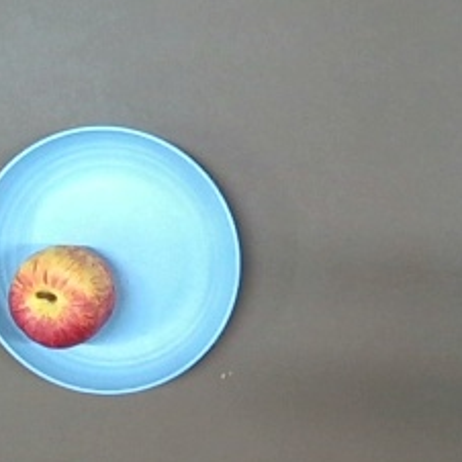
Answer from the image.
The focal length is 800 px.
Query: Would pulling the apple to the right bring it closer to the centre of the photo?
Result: yes
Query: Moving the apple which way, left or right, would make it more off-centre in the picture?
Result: left
